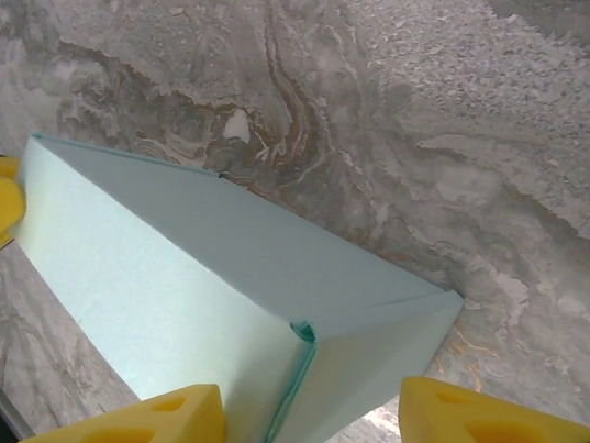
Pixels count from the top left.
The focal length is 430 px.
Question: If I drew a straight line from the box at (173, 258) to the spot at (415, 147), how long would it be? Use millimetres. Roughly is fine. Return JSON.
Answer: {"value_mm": 116}

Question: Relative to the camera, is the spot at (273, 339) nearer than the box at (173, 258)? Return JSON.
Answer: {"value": true}

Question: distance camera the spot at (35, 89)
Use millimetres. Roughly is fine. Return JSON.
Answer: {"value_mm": 415}

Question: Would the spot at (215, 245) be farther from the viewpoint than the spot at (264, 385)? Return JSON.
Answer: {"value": true}

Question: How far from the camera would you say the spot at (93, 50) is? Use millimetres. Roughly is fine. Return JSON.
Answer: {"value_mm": 353}

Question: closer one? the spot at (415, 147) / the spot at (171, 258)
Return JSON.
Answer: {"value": "spot at (171, 258)"}

